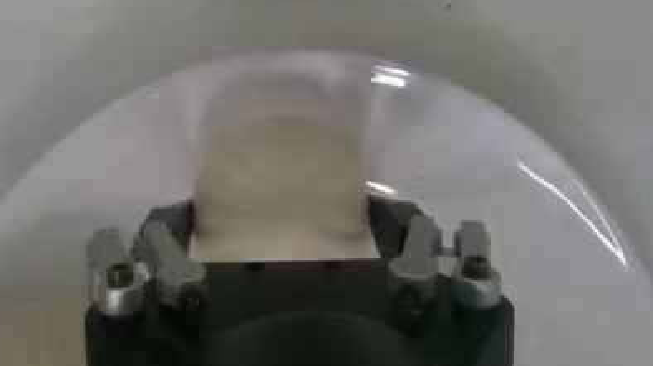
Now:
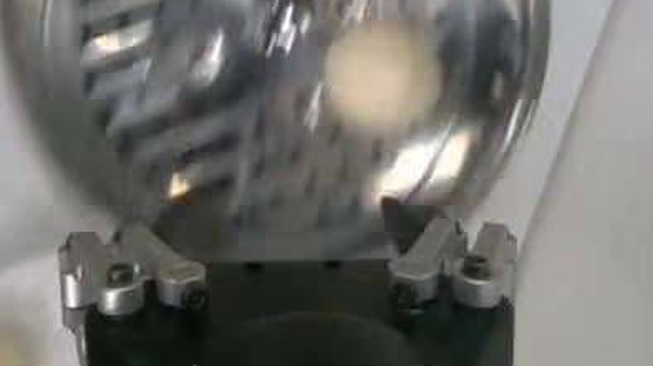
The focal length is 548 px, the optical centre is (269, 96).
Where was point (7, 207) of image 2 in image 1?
[7, 90]
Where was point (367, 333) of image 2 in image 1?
on the gripper
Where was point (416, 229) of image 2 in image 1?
on the gripper
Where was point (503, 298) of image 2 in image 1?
on the gripper
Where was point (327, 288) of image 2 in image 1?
on the gripper
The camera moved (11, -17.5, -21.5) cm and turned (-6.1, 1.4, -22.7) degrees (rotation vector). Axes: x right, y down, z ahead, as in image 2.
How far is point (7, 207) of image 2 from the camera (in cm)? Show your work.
Match in image 1: (7, 90)
Lens distortion: small
With the camera's turn undone = (7, 90) rotated by (6.1, -1.4, 22.7) degrees = (21, -74)
Shift in y = -74 - 207 = -281 px
Pixels from centre = -74 - 96 = -170 px
Depth = (focal length * move down - pixels from centre * move ahead) / shift = (548 * (-17.5) - (-170) * (-21.5)) / (-281) = (-9590 - 3655) / (-281) = -13245 / (-281) = 47.1 cm
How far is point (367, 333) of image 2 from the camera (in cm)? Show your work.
Match in image 1: it moves with the camera, so can't triangulate
Estimated depth ~ 13.4 cm
